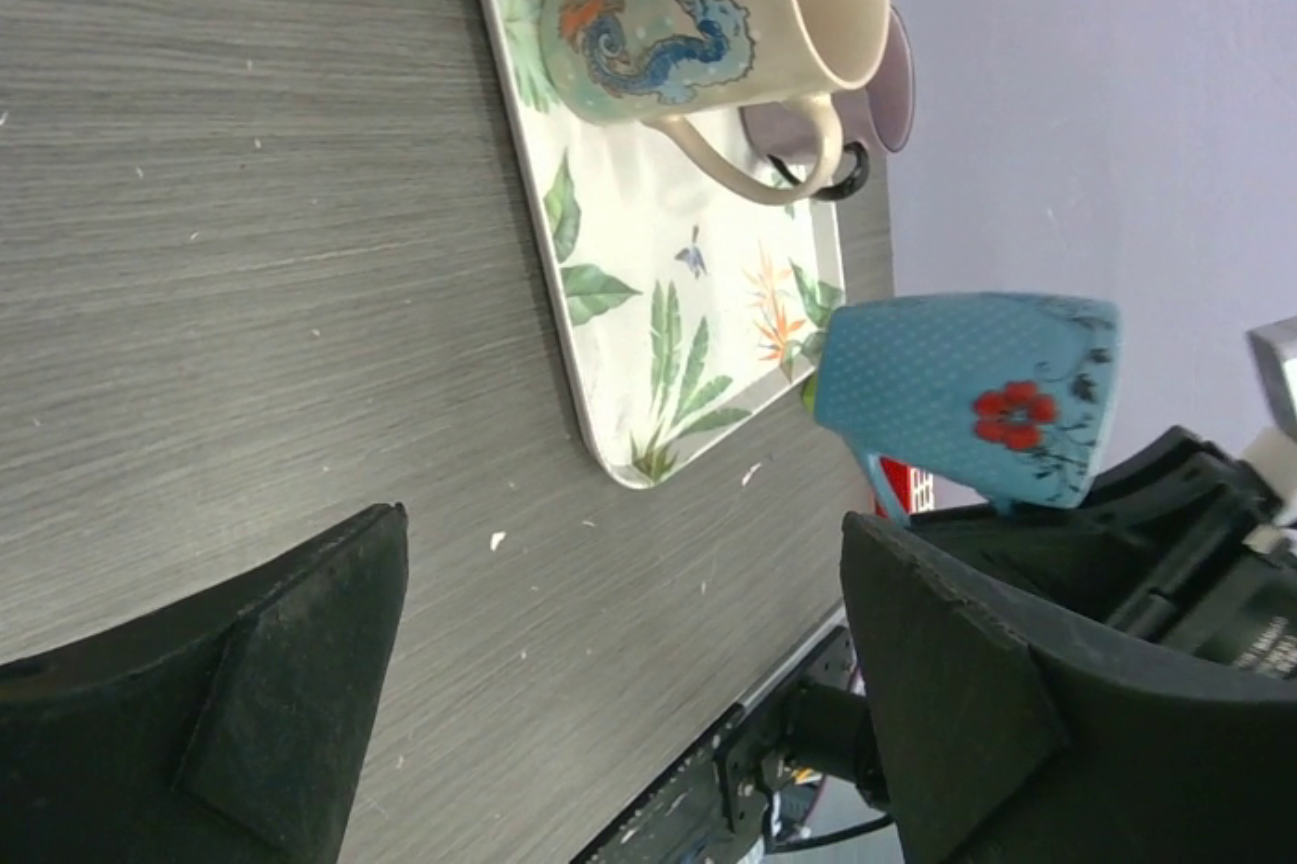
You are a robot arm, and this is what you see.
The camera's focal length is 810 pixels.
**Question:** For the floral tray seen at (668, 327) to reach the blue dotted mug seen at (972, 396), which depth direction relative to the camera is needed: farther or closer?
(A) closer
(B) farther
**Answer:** (A) closer

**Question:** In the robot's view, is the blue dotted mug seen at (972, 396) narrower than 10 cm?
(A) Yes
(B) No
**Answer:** (A) Yes

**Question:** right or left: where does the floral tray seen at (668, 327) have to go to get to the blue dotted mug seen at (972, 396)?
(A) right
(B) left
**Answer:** (A) right

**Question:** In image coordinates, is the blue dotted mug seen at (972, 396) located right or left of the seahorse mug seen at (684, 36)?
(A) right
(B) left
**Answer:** (A) right

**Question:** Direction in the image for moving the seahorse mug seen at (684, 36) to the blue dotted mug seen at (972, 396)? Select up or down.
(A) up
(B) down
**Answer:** (B) down

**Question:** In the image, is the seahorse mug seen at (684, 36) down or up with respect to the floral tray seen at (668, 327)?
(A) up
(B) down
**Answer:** (A) up

